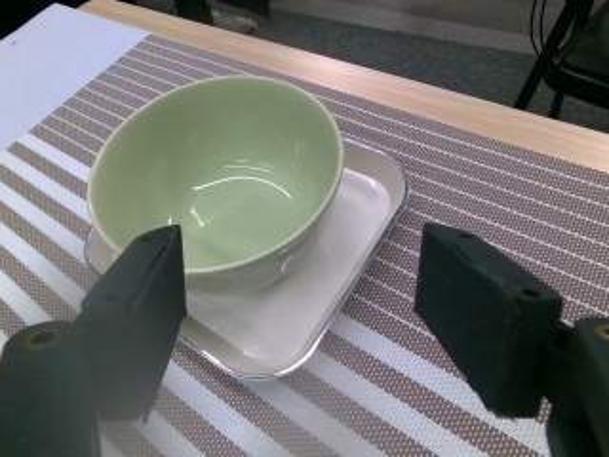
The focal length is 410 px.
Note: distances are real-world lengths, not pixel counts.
> From point x=564, y=61, how far is point x=429, y=52? A rough figure will do.
781 mm
> Give an estimate of the distance between point x=362, y=153 and point x=493, y=126. A rough figure will do.
115 mm
> I'm trying to tell which is farther from the camera, point x=429, y=52 or point x=564, y=61.
point x=429, y=52
> How far does point x=362, y=153 lie from the point of view of this shot? A rough figure will do.
256 mm
> I'm trying to figure out if point x=474, y=69 or point x=18, y=256 is closer to the camera. Which?
point x=18, y=256
> farther from camera: point x=493, y=126 or point x=263, y=23?
point x=263, y=23
